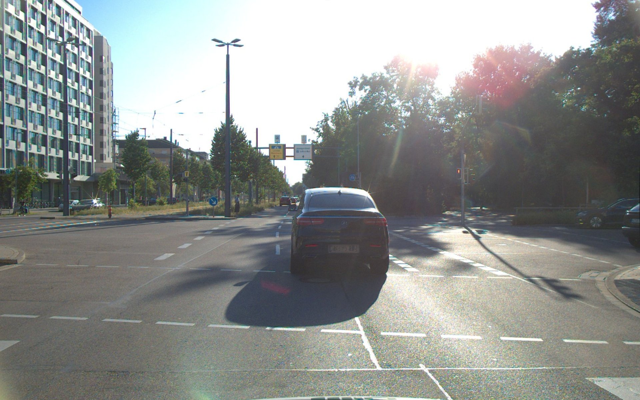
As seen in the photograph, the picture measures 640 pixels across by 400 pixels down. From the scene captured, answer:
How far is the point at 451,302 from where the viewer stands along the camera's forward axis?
821 centimetres

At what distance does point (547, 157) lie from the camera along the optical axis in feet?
101

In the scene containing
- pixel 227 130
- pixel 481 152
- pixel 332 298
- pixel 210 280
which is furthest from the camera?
pixel 481 152

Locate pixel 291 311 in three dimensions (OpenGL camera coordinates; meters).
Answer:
(-0.47, -1.52, -7.52)

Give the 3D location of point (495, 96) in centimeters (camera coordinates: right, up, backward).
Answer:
(1953, 1096, -6163)

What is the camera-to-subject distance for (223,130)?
45.3m

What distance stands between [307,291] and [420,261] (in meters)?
4.95

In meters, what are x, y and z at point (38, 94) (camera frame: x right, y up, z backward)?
(-41.19, 14.05, -77.29)

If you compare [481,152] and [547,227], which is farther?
[481,152]

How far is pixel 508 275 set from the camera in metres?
10.9

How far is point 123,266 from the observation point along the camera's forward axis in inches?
469

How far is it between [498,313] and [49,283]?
7.53 m

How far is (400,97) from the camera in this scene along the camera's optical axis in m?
61.1

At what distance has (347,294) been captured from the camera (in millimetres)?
8846

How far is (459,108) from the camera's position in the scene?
2445 inches

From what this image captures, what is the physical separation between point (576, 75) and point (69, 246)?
106 ft

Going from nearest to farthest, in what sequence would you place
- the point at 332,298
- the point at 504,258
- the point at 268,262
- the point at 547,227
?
the point at 332,298 → the point at 268,262 → the point at 504,258 → the point at 547,227

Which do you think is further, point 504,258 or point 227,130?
point 227,130

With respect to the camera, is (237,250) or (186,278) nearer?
(186,278)

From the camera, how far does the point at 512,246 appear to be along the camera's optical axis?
17.0 m

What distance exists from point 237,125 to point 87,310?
38999 millimetres

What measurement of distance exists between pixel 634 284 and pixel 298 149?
52.1m

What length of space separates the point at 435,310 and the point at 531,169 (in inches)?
1312
